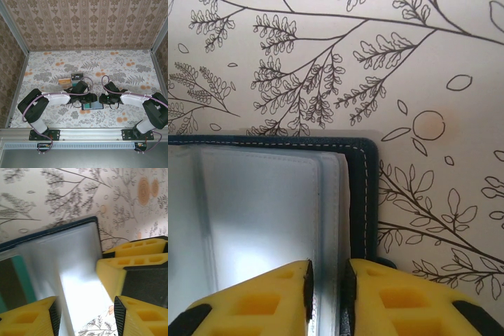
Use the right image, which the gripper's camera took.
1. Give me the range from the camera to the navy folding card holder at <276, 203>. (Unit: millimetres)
That's 97 millimetres.
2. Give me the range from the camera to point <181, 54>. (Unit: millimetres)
That's 116 millimetres.
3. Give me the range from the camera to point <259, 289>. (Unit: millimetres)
That's 70 millimetres.
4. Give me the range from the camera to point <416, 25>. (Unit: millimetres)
That's 77 millimetres.
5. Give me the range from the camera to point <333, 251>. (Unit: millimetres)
That's 91 millimetres.
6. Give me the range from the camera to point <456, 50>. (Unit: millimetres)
That's 74 millimetres.
